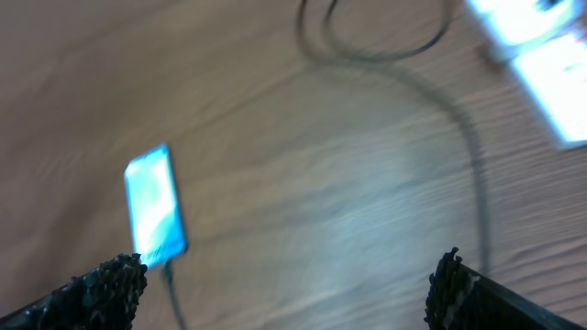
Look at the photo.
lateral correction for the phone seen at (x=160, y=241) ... left
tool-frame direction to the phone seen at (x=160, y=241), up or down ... down
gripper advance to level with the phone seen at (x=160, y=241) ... 23.3 cm
